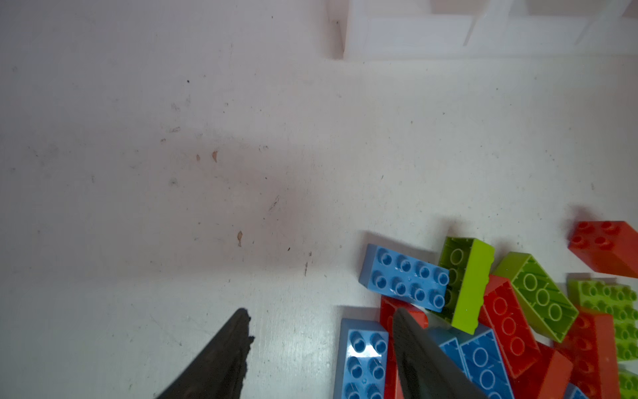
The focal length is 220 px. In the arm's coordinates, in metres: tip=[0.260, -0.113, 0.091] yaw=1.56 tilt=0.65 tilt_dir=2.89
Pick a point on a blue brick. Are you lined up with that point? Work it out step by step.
Blue brick: pixel (406, 279)
Going straight down, the gripper lands at: (299, 282)
Error right in the picture ≈ 0.080 m
Error up in the picture ≈ 0.003 m
Picture right, in the arm's axes = (cos(yaw), sin(yaw)) = (cos(1.56), sin(1.56)) = (0.011, 1.000)
Picture up, in the arm's axes = (-sin(yaw), cos(yaw)) = (-1.000, 0.011)
Move = error right * picture right + error up * picture up = 0.080 * (0.011, 1.000) + 0.003 * (-1.000, 0.011) = (-0.002, 0.080) m
Goal = tip + move = (0.260, -0.113) + (-0.002, 0.080) = (0.258, -0.033) m
Length of the move = sqrt((-0.002)^2 + 0.080^2) = 0.080 m
Lined up (within 0.02 m)? 0.080 >= 0.02, so no
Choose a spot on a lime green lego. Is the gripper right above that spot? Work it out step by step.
Lime green lego: pixel (550, 312)
Going straight down, the gripper lands at: (299, 282)
Error right in the picture ≈ 0.217 m
Error up in the picture ≈ -0.029 m
Picture right, in the arm's axes = (cos(yaw), sin(yaw)) = (cos(1.56), sin(1.56)) = (0.011, 1.000)
Picture up, in the arm's axes = (-sin(yaw), cos(yaw)) = (-1.000, 0.011)
Move = error right * picture right + error up * picture up = 0.217 * (0.011, 1.000) + (-0.029) * (-1.000, 0.011) = (0.031, 0.217) m
Goal = tip + move = (0.260, -0.113) + (0.031, 0.217) = (0.291, 0.104) m
Length of the move = sqrt(0.031^2 + 0.217^2) = 0.219 m
Lined up (within 0.02 m)? 0.219 >= 0.02, so no
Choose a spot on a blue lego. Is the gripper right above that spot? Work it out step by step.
Blue lego: pixel (479, 346)
Going straight down, the gripper lands at: (299, 282)
Error right in the picture ≈ 0.141 m
Error up in the picture ≈ -0.047 m
Picture right, in the arm's axes = (cos(yaw), sin(yaw)) = (cos(1.56), sin(1.56)) = (0.011, 1.000)
Picture up, in the arm's axes = (-sin(yaw), cos(yaw)) = (-1.000, 0.011)
Move = error right * picture right + error up * picture up = 0.141 * (0.011, 1.000) + (-0.047) * (-1.000, 0.011) = (0.049, 0.140) m
Goal = tip + move = (0.260, -0.113) + (0.049, 0.140) = (0.309, 0.027) m
Length of the move = sqrt(0.049^2 + 0.140^2) = 0.148 m
Lined up (within 0.02 m)? 0.148 >= 0.02, so no
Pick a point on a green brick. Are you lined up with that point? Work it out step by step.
Green brick: pixel (581, 293)
Going straight down, the gripper lands at: (299, 282)
Error right in the picture ≈ 0.261 m
Error up in the picture ≈ -0.016 m
Picture right, in the arm's axes = (cos(yaw), sin(yaw)) = (cos(1.56), sin(1.56)) = (0.011, 1.000)
Picture up, in the arm's axes = (-sin(yaw), cos(yaw)) = (-1.000, 0.011)
Move = error right * picture right + error up * picture up = 0.261 * (0.011, 1.000) + (-0.016) * (-1.000, 0.011) = (0.019, 0.261) m
Goal = tip + move = (0.260, -0.113) + (0.019, 0.261) = (0.279, 0.148) m
Length of the move = sqrt(0.019^2 + 0.261^2) = 0.262 m
Lined up (within 0.02 m)? 0.262 >= 0.02, so no
